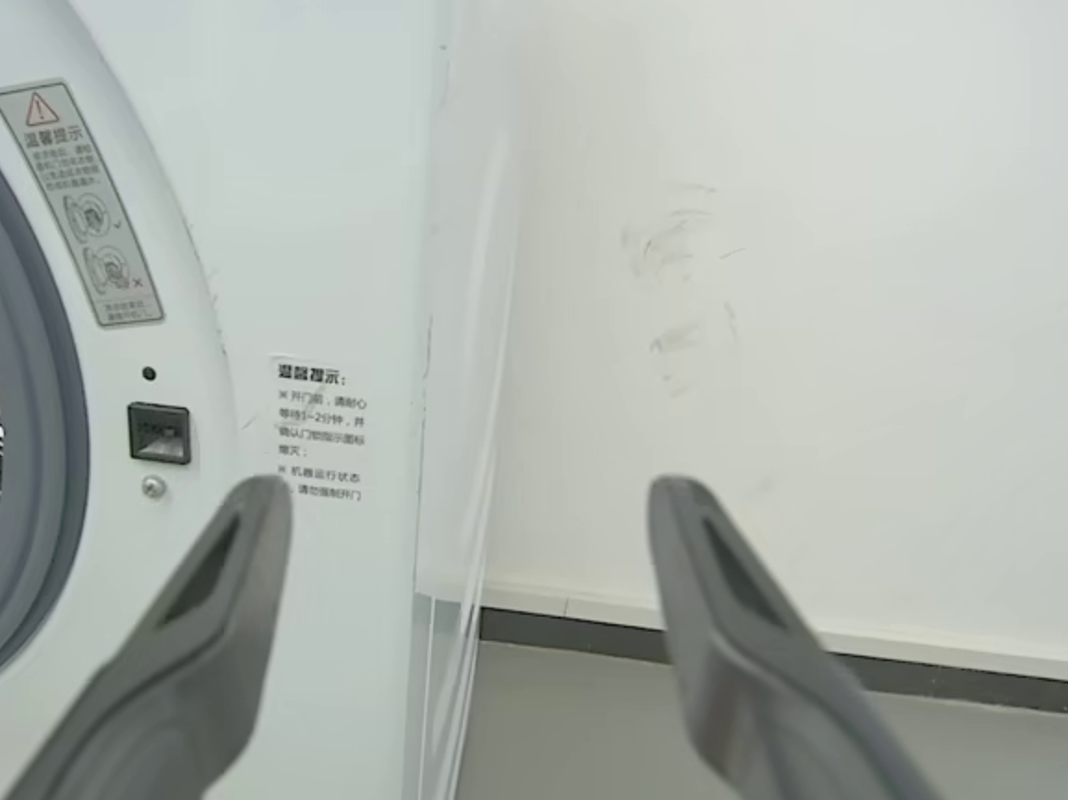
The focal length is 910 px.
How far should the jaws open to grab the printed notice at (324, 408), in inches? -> 1.2 inches.
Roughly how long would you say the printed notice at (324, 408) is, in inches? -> 1.9 inches.
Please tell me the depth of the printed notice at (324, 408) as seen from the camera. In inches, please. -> 11.9 inches.
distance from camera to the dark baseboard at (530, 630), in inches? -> 41.6 inches.
